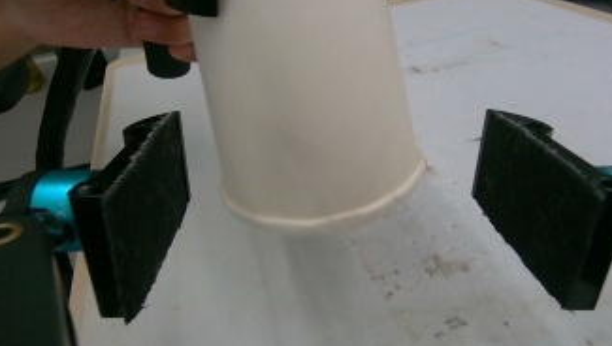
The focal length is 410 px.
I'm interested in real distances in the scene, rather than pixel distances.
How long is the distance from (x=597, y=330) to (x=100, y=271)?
0.19m

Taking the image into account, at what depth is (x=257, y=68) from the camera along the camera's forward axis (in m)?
0.11

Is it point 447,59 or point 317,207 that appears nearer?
point 317,207

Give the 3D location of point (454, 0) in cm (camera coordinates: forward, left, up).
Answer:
(52.8, -19.4, 22.5)

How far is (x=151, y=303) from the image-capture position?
20.5 centimetres

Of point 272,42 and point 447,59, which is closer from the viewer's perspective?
point 272,42

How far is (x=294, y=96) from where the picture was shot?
11.2 centimetres

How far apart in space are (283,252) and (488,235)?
10.9cm

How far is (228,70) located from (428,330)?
0.457ft

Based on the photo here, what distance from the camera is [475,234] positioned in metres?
0.22

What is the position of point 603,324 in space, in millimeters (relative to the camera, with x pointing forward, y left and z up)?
(174, -124, -63)

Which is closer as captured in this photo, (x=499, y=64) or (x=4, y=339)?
(x=4, y=339)

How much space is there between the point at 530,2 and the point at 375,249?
44.1cm

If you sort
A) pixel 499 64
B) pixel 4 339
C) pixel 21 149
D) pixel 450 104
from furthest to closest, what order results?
pixel 21 149, pixel 499 64, pixel 450 104, pixel 4 339

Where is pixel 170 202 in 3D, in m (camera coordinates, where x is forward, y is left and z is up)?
(0.100, 0.033, -0.007)

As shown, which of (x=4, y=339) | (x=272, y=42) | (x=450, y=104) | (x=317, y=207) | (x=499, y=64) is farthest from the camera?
(x=499, y=64)

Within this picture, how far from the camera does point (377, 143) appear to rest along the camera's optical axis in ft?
0.41

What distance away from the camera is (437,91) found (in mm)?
343

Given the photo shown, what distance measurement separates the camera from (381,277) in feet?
0.67

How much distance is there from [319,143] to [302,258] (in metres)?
0.11

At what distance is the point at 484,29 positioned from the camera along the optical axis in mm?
441

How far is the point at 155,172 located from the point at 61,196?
1.9 centimetres

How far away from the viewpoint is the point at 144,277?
0.277 feet
